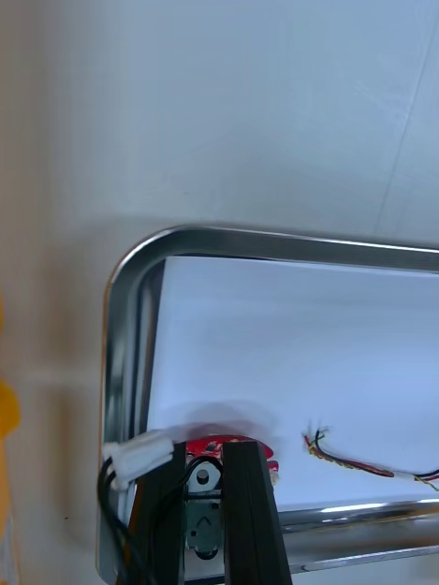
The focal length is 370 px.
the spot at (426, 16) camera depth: 16.9 cm
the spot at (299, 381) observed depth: 24.3 cm
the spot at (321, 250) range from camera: 17.3 cm
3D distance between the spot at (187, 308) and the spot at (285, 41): 13.7 cm
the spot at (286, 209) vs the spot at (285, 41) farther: the spot at (286, 209)
